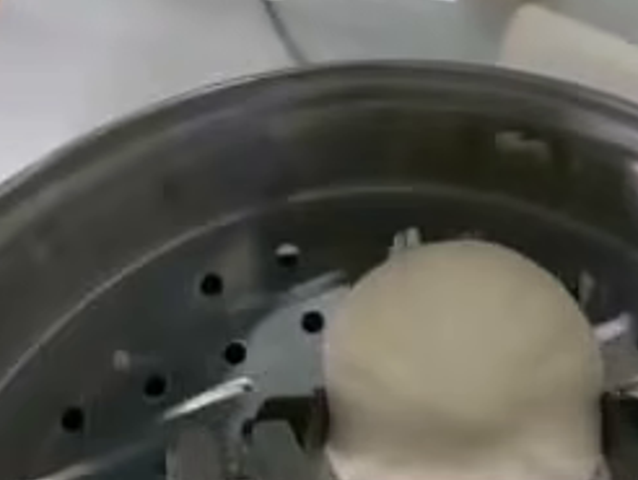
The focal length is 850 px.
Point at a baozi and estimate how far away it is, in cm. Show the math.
Location: (460, 359)
Endpoints: (322, 360), (602, 360)
Size in the image = 602 - 322 = 280 px
True size ≈ 7.6 cm
Depth = focal length × true size / size in the image = 850 × 7.6 / 280 = 23.1 cm
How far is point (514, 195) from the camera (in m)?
0.259
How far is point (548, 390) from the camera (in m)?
0.223
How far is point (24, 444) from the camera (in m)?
0.239
